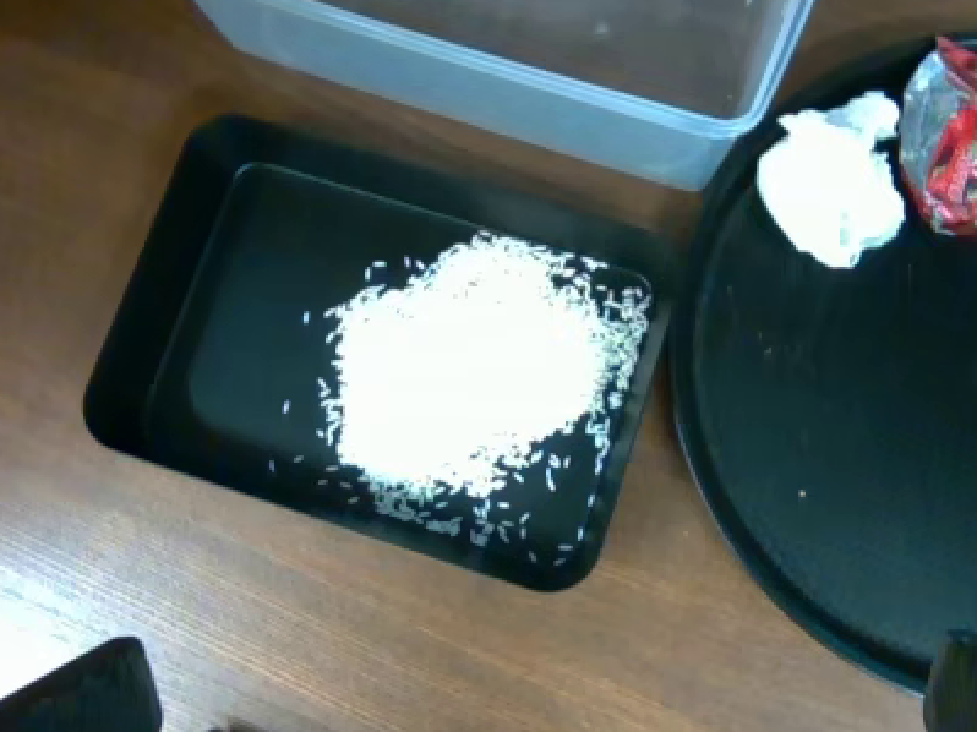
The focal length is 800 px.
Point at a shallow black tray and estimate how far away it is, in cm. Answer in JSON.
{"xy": [287, 209], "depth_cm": 44.8}
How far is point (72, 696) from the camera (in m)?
0.08
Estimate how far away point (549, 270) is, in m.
0.44
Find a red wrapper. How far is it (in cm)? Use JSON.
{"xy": [951, 116], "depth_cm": 40.4}
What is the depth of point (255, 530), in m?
0.42
